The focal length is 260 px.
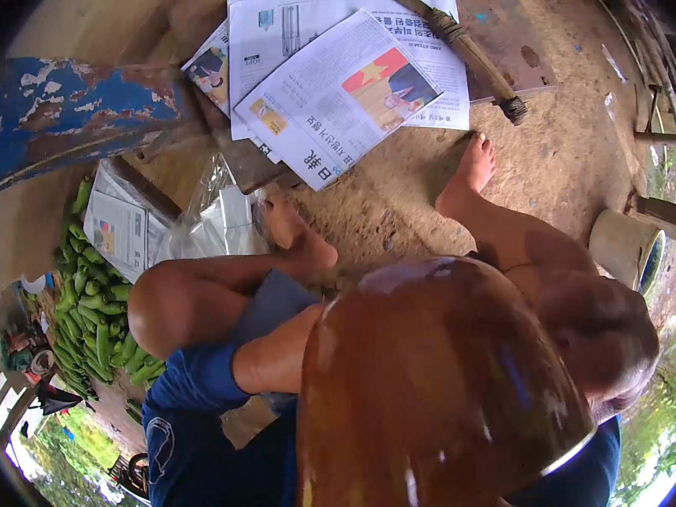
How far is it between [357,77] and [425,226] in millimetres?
432

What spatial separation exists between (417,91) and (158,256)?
731 millimetres

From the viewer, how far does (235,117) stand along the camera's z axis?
13.89 inches

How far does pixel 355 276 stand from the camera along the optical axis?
714mm

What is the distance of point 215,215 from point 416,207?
507 mm

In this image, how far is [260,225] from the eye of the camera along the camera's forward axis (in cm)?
61.9

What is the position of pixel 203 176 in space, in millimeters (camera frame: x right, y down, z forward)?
(-339, -195, 573)

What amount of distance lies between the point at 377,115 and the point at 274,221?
36.0cm

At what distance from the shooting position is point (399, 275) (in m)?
0.717

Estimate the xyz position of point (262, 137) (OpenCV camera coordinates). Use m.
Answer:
(-0.120, -0.184, 0.371)

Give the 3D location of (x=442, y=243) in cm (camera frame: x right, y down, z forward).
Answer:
(28.6, -2.8, 67.5)

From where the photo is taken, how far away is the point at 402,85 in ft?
1.122

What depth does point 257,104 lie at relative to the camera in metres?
0.347

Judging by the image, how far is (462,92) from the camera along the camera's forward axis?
1.117 ft

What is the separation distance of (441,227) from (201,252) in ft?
2.070

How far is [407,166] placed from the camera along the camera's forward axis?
0.609m

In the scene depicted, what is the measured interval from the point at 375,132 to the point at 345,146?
0.053 metres

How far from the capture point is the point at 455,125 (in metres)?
0.367
